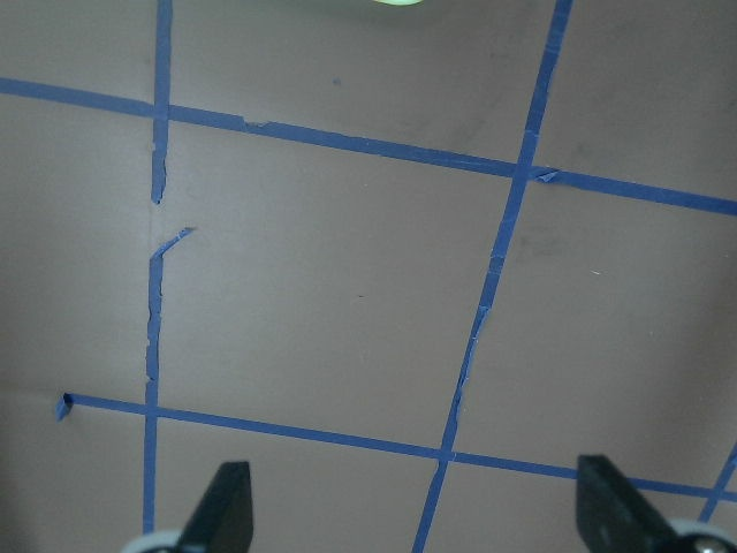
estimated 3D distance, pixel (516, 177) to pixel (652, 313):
149 millimetres.
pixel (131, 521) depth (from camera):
475 millimetres.
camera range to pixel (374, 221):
375 millimetres.
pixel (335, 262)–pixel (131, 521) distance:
308 millimetres.
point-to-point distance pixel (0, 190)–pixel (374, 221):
263 millimetres.
